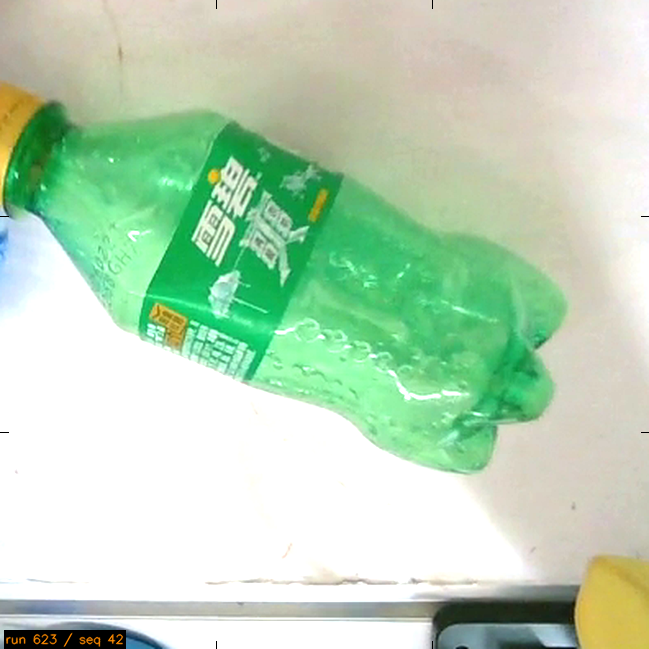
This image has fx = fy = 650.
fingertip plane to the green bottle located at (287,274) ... 6.9 centimeters
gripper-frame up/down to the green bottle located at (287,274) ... 2.3 centimeters up
